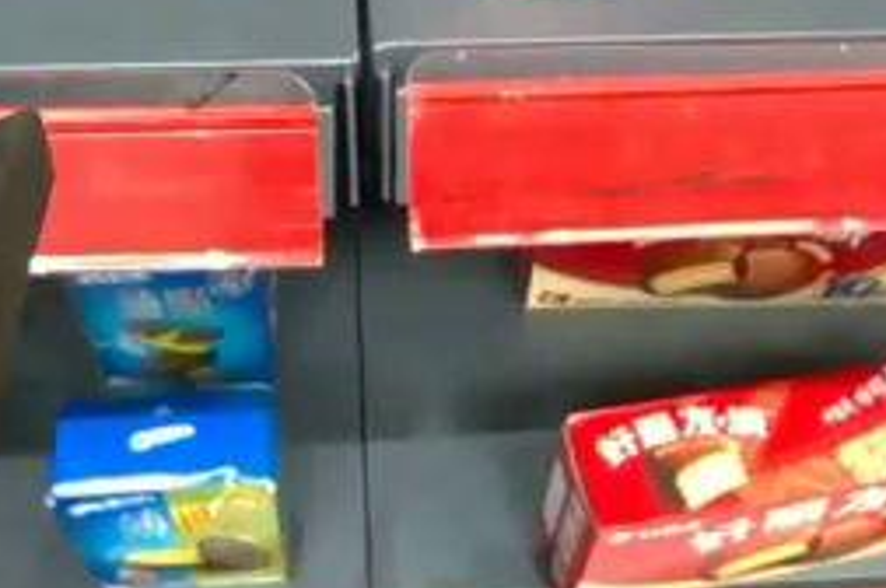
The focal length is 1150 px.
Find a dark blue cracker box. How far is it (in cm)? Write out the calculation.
Location: (166, 467)
Edge pixels: (50, 502), (274, 484)
Span in pixels = √((274 − 50)² + (502 − 484)²) = 225 px
Actual span ≈ 9.5 cm
Depth = focal length × actual span ÷ span in pixels = 1150 × 9.5 ÷ 225 = 48.6 cm
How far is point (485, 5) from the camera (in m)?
0.270
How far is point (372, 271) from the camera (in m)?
0.696
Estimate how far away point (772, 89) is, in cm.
25.9
